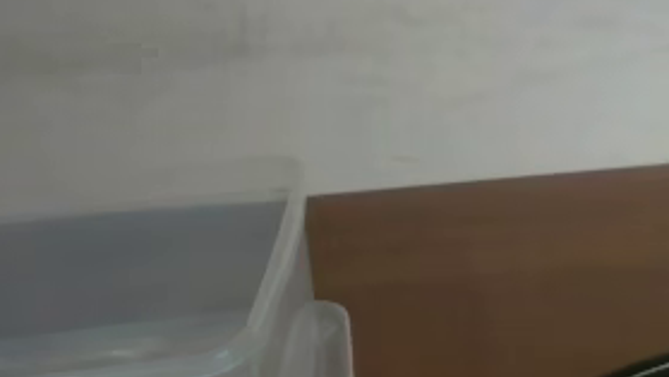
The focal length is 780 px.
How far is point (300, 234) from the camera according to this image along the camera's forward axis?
1.180 feet

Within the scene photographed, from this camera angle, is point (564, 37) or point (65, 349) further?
point (564, 37)

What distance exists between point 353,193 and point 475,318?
21.8cm

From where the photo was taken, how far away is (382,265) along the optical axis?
1.712 ft

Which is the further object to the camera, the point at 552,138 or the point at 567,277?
the point at 552,138

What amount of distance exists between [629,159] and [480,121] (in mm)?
124

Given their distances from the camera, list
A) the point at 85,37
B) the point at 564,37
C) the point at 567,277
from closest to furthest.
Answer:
1. the point at 567,277
2. the point at 564,37
3. the point at 85,37

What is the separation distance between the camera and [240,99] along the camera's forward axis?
62.4cm

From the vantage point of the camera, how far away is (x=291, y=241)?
0.34 meters

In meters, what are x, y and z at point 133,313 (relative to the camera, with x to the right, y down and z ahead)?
(-0.112, 0.072, 0.472)

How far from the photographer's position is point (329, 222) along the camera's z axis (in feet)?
1.95

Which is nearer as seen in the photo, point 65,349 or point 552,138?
point 65,349

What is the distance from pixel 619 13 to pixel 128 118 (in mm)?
377

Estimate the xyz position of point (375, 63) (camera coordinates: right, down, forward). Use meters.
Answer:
(0.033, -0.092, 0.600)

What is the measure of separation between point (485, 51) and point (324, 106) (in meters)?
0.13

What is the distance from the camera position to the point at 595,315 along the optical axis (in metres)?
0.42

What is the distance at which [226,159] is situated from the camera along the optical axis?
0.65 metres

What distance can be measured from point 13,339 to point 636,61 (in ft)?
1.49

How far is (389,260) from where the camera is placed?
52.7 centimetres

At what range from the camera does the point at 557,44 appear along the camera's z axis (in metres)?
0.57

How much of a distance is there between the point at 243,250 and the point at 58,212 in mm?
93

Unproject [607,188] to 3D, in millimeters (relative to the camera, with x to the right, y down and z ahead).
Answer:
(208, -2, 573)

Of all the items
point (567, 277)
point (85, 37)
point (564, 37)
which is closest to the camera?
point (567, 277)
